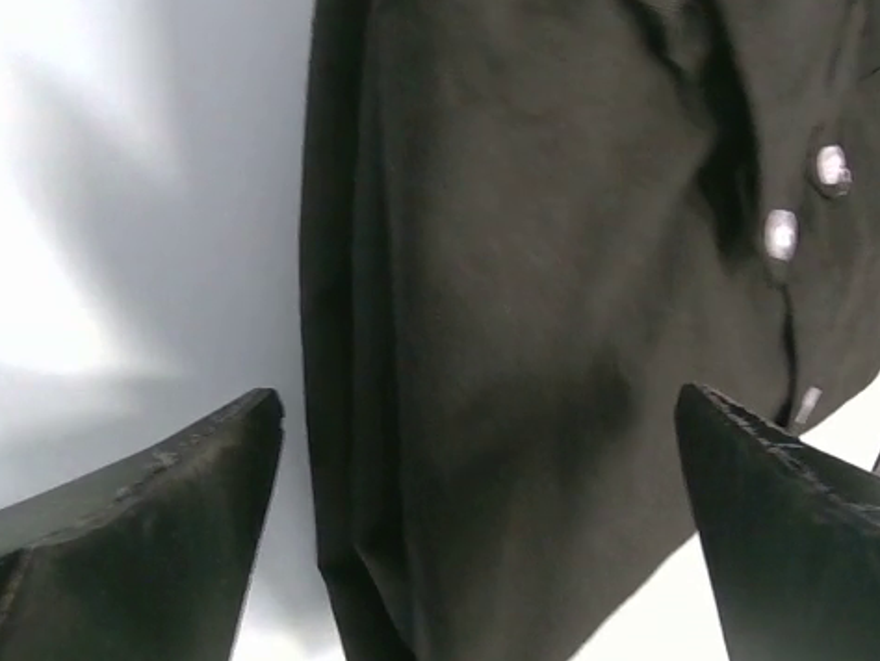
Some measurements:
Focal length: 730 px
- the fabric @ [580, 75] separation from fingertips: 2.9 inches
